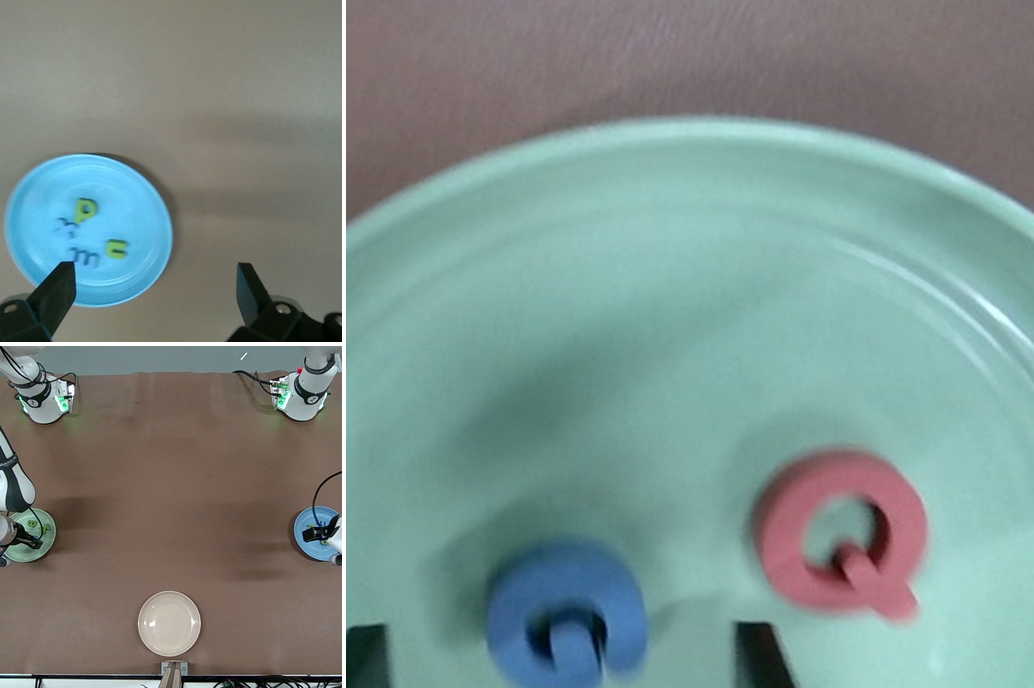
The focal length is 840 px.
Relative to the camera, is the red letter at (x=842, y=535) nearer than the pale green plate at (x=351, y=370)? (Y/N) N
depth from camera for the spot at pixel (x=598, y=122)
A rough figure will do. ~6 in
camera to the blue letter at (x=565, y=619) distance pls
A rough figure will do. ~6 in
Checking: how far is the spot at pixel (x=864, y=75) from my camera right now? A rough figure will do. ~6 in
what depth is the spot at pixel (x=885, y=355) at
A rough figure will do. ~6 in
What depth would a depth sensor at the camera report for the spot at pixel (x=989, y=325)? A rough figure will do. ~6 in
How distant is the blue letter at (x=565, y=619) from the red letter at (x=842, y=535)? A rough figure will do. ~2 in
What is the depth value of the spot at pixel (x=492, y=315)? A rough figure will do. ~6 in
